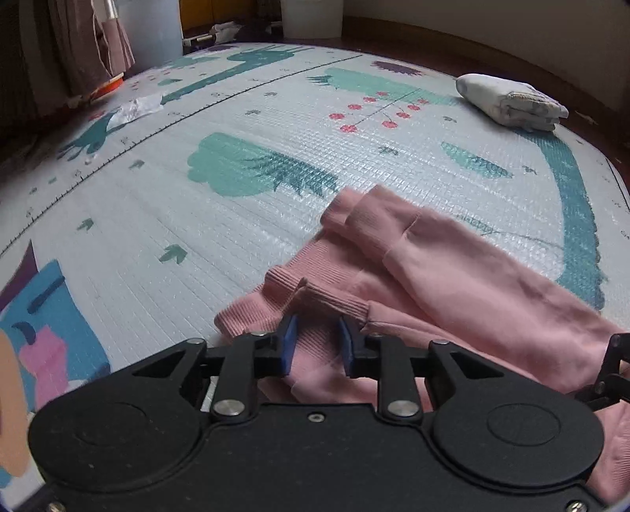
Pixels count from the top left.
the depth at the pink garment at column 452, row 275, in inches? About 7.4in.
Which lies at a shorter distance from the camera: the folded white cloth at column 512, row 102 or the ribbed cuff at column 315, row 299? The ribbed cuff.
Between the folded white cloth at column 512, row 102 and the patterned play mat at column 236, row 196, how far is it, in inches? About 19.9in.
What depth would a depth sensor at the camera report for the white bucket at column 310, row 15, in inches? About 39.0in.
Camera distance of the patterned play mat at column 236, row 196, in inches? About 10.8in.
